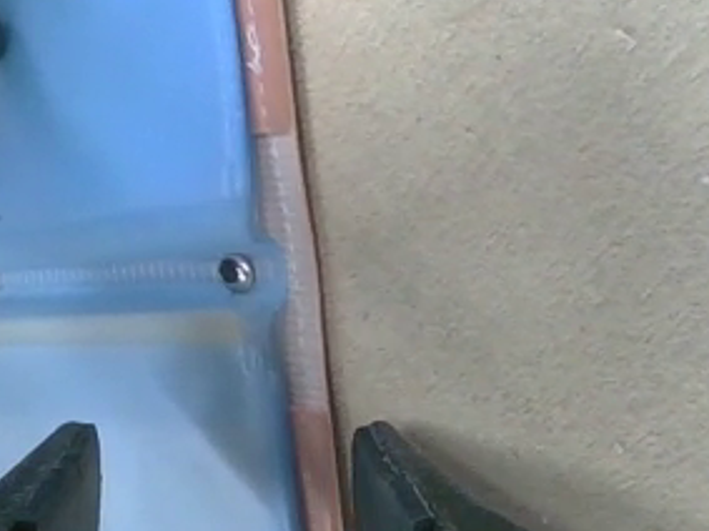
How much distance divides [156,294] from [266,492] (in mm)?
39

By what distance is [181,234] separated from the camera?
0.533ft

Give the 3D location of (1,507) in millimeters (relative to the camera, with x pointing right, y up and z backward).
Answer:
(-38, -26, -101)

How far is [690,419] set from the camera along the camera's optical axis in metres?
0.13

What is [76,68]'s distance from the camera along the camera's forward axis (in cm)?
17.1

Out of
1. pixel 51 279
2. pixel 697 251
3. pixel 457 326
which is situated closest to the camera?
pixel 697 251

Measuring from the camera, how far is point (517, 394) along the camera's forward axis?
0.14 metres

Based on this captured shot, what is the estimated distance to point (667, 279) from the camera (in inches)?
4.98

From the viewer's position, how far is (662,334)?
128 millimetres

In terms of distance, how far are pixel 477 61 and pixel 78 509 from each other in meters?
0.08

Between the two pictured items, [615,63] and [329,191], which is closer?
[615,63]

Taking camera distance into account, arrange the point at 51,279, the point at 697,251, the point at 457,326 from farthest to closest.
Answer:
the point at 51,279 > the point at 457,326 > the point at 697,251

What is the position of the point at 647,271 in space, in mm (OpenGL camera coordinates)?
(36, -1, -128)

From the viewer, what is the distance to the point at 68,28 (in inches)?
6.70

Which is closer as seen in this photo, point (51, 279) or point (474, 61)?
point (474, 61)

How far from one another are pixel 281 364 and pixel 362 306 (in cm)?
1.6

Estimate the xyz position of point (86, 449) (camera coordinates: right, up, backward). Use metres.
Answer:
(-0.035, -0.024, -0.126)

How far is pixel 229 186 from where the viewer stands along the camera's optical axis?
154 millimetres

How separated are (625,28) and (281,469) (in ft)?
0.27

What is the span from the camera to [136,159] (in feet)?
0.54

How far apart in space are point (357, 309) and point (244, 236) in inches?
0.83

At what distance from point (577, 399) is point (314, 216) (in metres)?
0.05

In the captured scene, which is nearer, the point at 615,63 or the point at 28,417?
the point at 615,63
